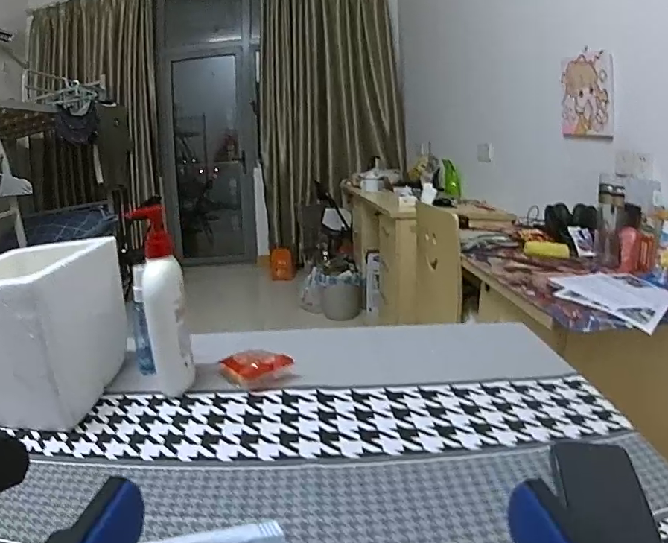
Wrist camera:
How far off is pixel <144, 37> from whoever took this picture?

3.41 m

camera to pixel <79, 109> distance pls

2.66 m

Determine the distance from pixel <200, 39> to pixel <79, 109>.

1.50 m

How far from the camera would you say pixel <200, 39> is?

3.66 m

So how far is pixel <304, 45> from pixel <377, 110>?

0.86 m

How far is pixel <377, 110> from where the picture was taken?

3.78 m

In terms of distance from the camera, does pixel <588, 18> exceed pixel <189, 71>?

No

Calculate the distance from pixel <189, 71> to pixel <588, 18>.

3.42 m

